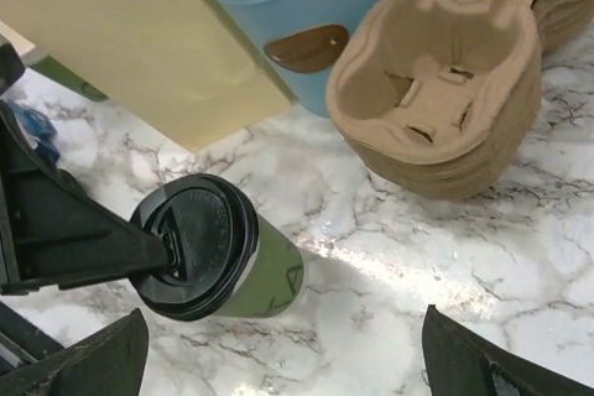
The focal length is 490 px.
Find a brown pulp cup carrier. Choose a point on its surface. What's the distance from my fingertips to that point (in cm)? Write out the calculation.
Where the fingertips would meet: pixel (282, 328), depth: about 14.9 cm
Brown pulp cup carrier: pixel (436, 84), depth: about 30.5 cm
Ahead = object depth - fingertip depth = 30.5 - 14.9 = 15.6 cm
Right of the fingertips: about 9.0 cm
Down from the fingertips: about -13.3 cm
Straight-line distance = sqrt(ahead^2 + right^2 + down^2) = sqrt(15.6^2 + 9.0^2 + (-13.3)^2) = 22.4 cm
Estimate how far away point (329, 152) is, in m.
0.393
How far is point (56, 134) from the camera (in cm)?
56.2
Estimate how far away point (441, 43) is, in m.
0.293
